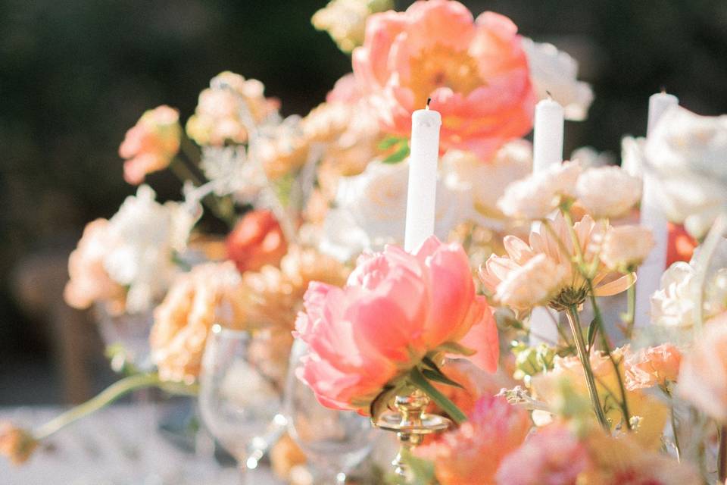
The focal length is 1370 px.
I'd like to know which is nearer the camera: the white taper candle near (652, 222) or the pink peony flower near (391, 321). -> pink peony flower
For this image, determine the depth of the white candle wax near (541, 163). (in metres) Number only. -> 1.03
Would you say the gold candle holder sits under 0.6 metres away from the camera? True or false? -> false
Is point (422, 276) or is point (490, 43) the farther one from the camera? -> point (490, 43)
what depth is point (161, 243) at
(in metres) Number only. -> 1.55
